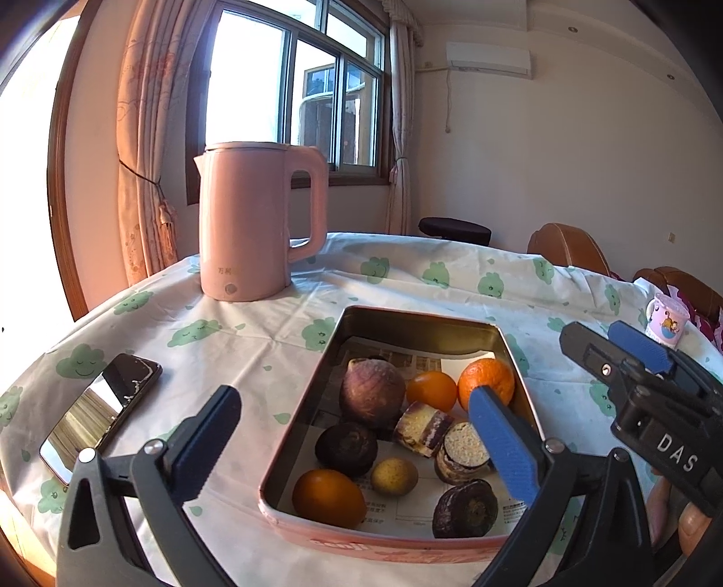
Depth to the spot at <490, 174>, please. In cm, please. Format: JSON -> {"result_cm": 202.8}
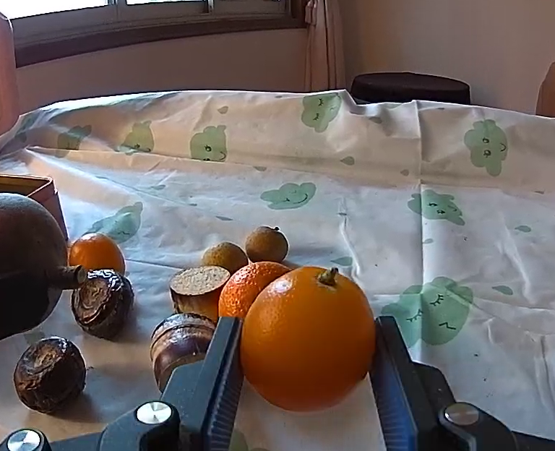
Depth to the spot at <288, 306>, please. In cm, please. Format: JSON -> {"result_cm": 10.5}
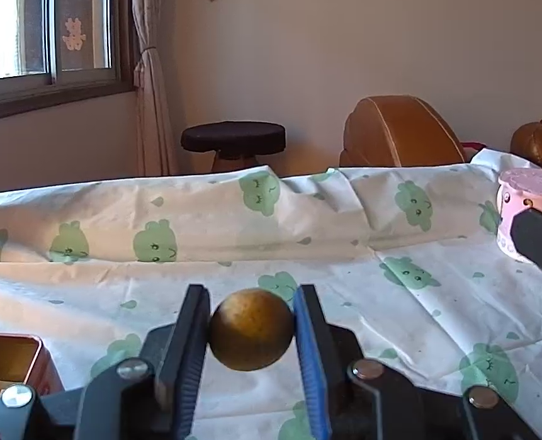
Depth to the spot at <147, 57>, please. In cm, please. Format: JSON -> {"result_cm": 209.2}
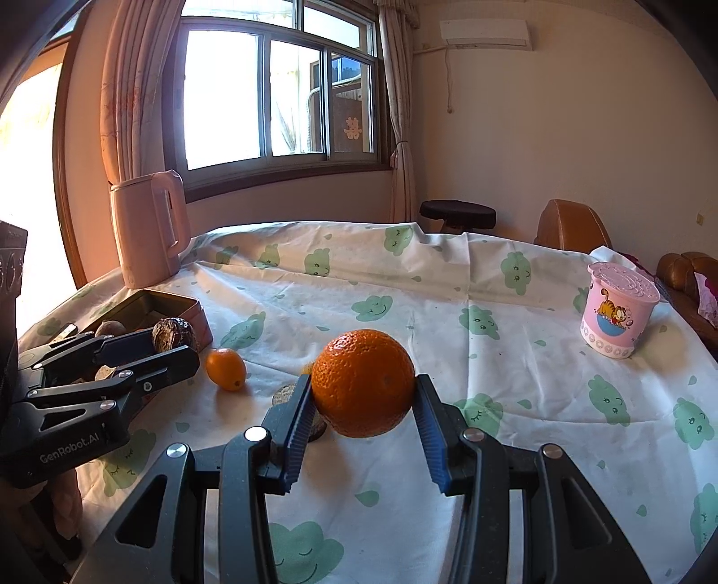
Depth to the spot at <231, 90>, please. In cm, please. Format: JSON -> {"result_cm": 101.1}
